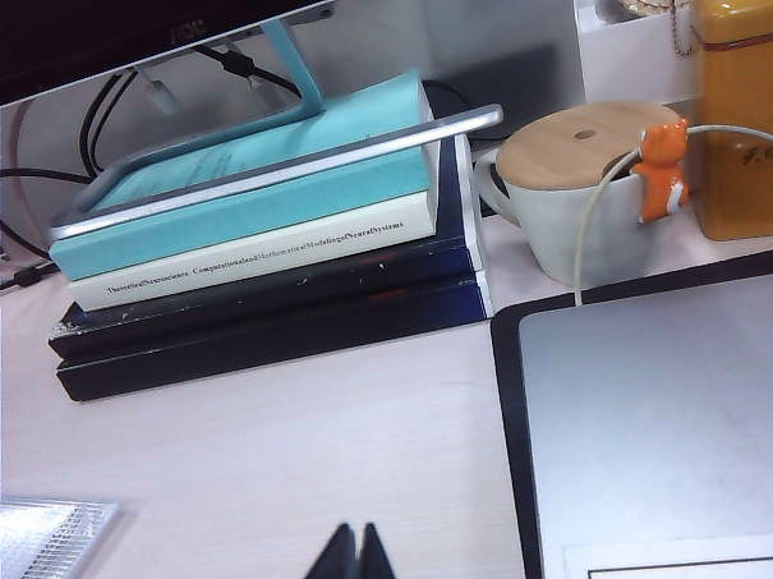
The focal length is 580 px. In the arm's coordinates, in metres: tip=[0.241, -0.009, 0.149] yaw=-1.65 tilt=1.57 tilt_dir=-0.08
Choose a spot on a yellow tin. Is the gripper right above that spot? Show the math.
Yellow tin: at (753, 115)
Going straight down, the gripper lands: below the image
Gap right in the image ≈ 0.173 m
Gap up in the image ≈ 0.254 m
Image right, in the arm's axes = (cos(yaw), sin(yaw)) = (cos(-1.65), sin(-1.65)) = (-0.079, -0.997)
Image up, in the arm's axes = (-sin(yaw), cos(yaw)) = (0.997, -0.079)
Move = gap right · image right + gap up · image up = 0.173 · (-0.079, -0.997) + 0.254 · (0.997, -0.079) = (0.240, -0.193) m
Target = tip + move = (0.241, -0.009) + (0.240, -0.193) = (0.481, -0.202) m
Length of the move = √(0.240² + (-0.193)²) = 0.308 m
Lined up (within 0.02 m)? 0.308 ≥ 0.02, so no
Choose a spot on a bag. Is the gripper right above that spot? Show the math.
Bag: at (45, 543)
Going straight down, the gripper lands: below the image
Gap right in the image ≈ -0.225 m
Gap up in the image ≈ 0.124 m
Image right, in the arm's axes = (cos(yaw), sin(yaw)) = (cos(-1.65), sin(-1.65)) = (-0.079, -0.997)
Image up, in the arm's axes = (-sin(yaw), cos(yaw)) = (0.997, -0.079)
Move = gap right · image right + gap up · image up = -0.225 · (-0.079, -0.997) + 0.124 · (0.997, -0.079) = (0.141, 0.215) m
Target = tip + move = (0.241, -0.009) + (0.141, 0.215) = (0.382, 0.206) m
Length of the move = √(0.141² + 0.215²) = 0.257 m
Lined up (within 0.02 m)? 0.257 ≥ 0.02, so no
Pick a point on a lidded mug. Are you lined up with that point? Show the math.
Lidded mug: at (576, 192)
Going straight down, the gripper lands: below the image
Gap right in the image ≈ 0.076 m
Gap up in the image ≈ 0.227 m
Image right, in the arm's axes = (cos(yaw), sin(yaw)) = (cos(-1.65), sin(-1.65)) = (-0.079, -0.997)
Image up, in the arm's axes = (-sin(yaw), cos(yaw)) = (0.997, -0.079)
Move = gap right · image right + gap up · image up = 0.076 · (-0.079, -0.997) + 0.227 · (0.997, -0.079) = (0.220, -0.094) m
Target = tip + move = (0.241, -0.009) + (0.220, -0.094) = (0.461, -0.103) m
Length of the move = √(0.220² + (-0.094)²) = 0.239 m
Lined up (within 0.02 m)? 0.239 ≥ 0.02, so no
